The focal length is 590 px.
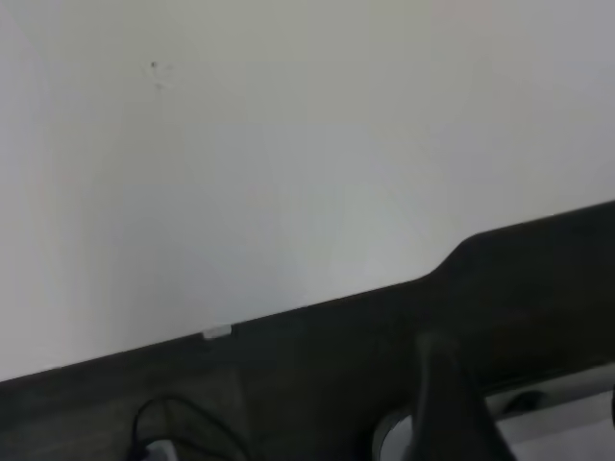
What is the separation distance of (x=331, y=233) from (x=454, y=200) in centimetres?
11.2

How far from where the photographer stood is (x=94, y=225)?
1.671ft

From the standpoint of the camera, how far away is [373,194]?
0.517 metres

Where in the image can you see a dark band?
[288, 376]

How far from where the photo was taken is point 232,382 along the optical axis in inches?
52.51

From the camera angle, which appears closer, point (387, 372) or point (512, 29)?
point (512, 29)

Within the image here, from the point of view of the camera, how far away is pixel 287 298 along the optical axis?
1.649ft

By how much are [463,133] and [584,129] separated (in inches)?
4.21

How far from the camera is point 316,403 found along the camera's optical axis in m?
1.354

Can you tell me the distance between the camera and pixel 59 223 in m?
0.509

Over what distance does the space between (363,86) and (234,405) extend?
0.981 metres

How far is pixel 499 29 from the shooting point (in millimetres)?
537

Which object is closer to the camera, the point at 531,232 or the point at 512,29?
the point at 512,29

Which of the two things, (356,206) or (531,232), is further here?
(531,232)

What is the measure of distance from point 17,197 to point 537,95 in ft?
1.522

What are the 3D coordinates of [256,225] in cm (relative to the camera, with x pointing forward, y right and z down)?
(51.1, -5.0, -1.1)

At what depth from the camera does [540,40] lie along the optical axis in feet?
1.760

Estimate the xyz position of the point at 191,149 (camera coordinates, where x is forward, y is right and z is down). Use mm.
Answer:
(519, -108, -78)
